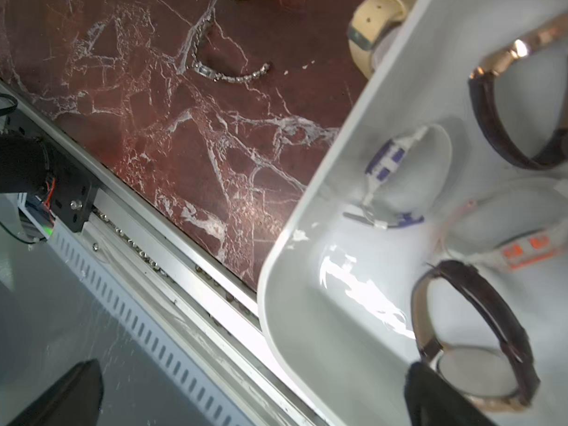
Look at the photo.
Work out how far point (x=223, y=366) is from point (x=319, y=376).
1. 0.120 m
2. 0.020 m
3. 0.067 m
4. 0.037 m
=> 1
Work out how far point (x=518, y=310) is from point (x=438, y=415).
1. 0.322 m
2. 1.443 m
3. 0.681 m
4. 0.152 m
=> 4
Work out how far point (x=434, y=2) is from point (x=13, y=50).
1. 0.514 m
2. 0.241 m
3. 0.113 m
=> 1
Depth reading at point (x=319, y=376)?
1. 0.198 m
2. 0.123 m
=> 1
how far away is point (x=438, y=415) from the camera in this shot
1. 0.085 m
2. 0.183 m
3. 0.019 m
4. 0.040 m
=> 1
What is the depth value of point (x=434, y=2)?
1. 0.266 m
2. 0.150 m
=> 2
